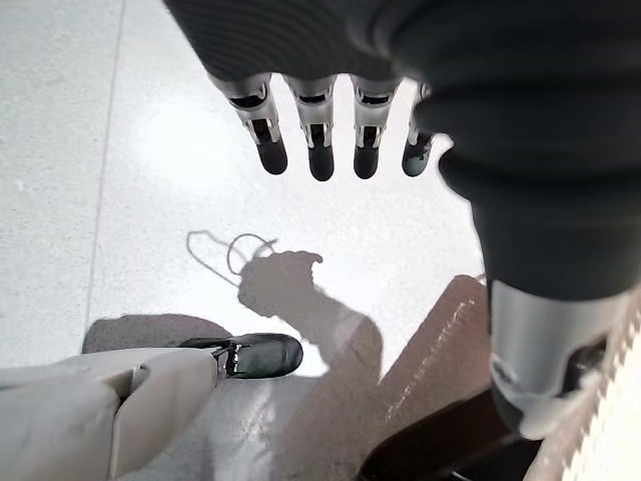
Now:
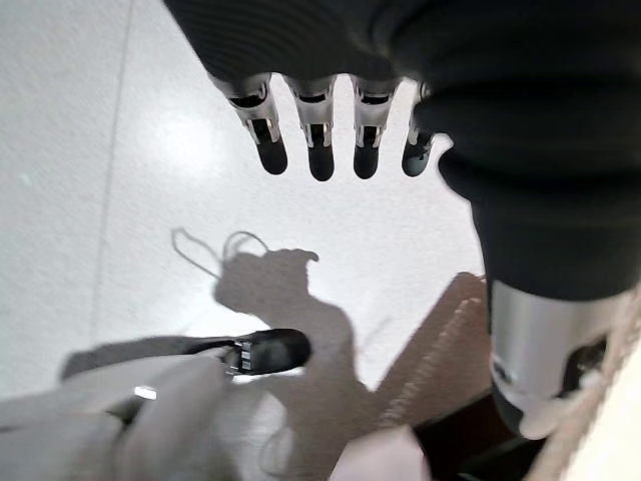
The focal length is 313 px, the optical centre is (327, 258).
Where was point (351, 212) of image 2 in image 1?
[344, 213]
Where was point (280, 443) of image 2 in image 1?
[271, 444]
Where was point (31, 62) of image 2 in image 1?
[26, 70]
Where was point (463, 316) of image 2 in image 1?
[460, 318]
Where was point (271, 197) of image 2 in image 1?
[264, 199]
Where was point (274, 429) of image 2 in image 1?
[265, 430]
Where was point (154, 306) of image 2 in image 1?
[147, 308]
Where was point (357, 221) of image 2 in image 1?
[350, 222]
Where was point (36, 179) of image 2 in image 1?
[30, 184]
